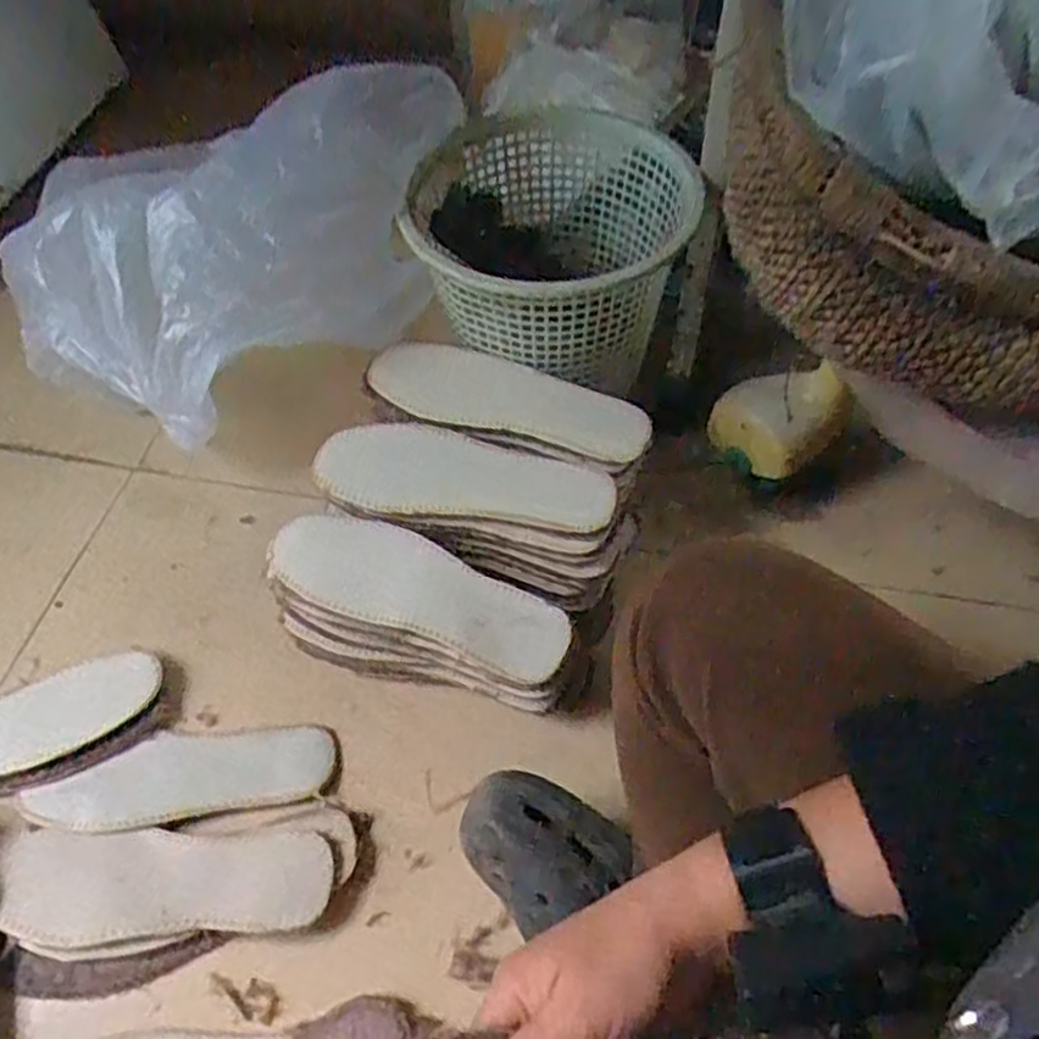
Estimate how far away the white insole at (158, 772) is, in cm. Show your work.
Opposite edges: (16, 802), (338, 750)
True span ≈ 25.5 cm
Apparent span = √((338 − 16)² + (802 − 750)²) = 326 px
Focal length ≈ 820 px
Depth = focal length × true span / apparent span = 820 × 25.5 / 326 = 64.1 cm
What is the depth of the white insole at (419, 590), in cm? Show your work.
Opposite edges: (277, 536), (569, 647)
True span ≈ 23.1 cm
Apparent span = √((569 − 277)² + (647 − 536)²) = 312 px
Depth = focal length × true span / apparent span = 820 × 23.1 / 312 = 60.7 cm
